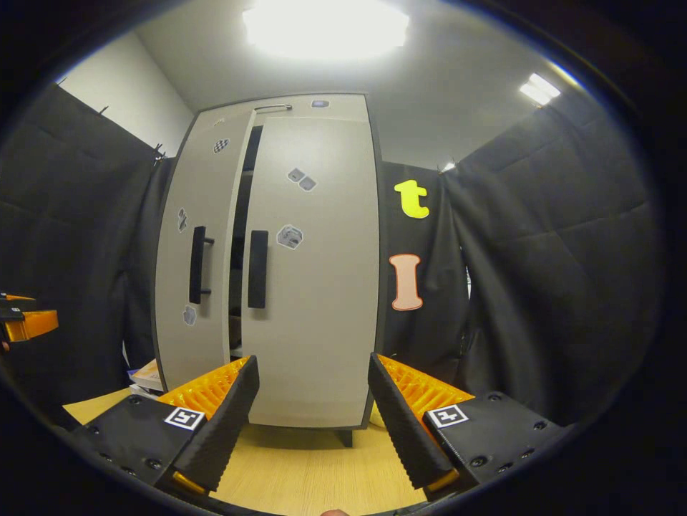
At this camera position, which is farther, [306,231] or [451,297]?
[451,297]

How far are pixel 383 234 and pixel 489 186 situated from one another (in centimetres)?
97.4

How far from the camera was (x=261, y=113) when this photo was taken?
1.677ft

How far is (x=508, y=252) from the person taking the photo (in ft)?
2.865

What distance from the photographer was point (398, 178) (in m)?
1.455

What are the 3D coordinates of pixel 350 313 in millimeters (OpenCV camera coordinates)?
(14, 116, 412)

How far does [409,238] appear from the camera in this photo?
1.349m

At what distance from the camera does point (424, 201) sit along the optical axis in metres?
1.424

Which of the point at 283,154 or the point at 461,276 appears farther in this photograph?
the point at 461,276

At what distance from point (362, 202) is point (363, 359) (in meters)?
0.348

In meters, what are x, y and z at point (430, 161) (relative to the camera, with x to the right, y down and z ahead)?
(0.682, -0.822, 1.517)

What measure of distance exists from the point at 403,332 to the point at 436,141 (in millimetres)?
1493

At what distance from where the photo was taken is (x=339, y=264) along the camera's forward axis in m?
0.421

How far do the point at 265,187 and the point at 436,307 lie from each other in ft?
3.887

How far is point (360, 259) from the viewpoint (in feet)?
1.401

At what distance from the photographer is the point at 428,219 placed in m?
1.395

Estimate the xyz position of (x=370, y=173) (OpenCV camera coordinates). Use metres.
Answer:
(0.061, -0.203, 0.456)

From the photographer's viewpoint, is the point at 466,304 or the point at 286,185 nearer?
the point at 286,185

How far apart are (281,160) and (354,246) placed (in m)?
0.258

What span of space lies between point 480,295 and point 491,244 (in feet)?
1.019

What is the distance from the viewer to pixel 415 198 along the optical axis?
1424 mm
